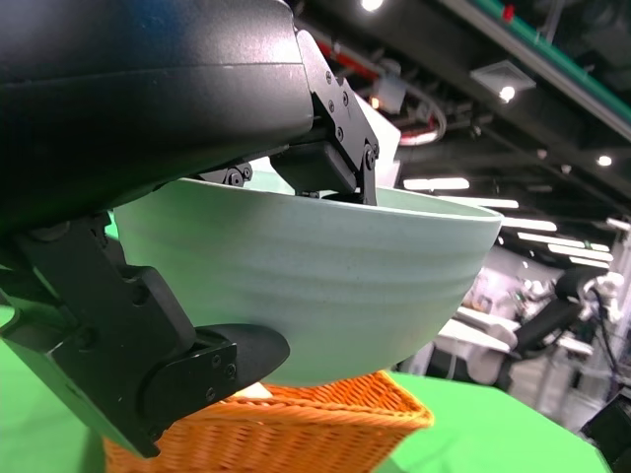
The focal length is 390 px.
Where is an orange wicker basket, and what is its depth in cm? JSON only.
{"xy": [285, 424], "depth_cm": 27.3}
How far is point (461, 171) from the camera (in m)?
5.761
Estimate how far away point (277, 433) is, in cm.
27.5
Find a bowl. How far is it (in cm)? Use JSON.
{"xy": [315, 277], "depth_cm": 10.2}
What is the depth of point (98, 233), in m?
0.063
